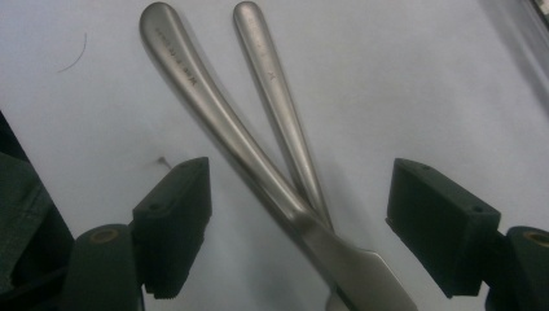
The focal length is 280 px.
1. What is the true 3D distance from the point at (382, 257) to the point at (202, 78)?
4.5 inches.
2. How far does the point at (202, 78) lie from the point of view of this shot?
4.7 inches.
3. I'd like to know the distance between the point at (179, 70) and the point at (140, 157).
1.6 inches.
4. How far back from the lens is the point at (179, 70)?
4.7 inches.
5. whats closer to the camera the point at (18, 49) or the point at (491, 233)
The point at (491, 233).
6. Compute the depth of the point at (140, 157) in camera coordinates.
4.7 inches.
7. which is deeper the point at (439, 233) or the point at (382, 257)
The point at (382, 257).
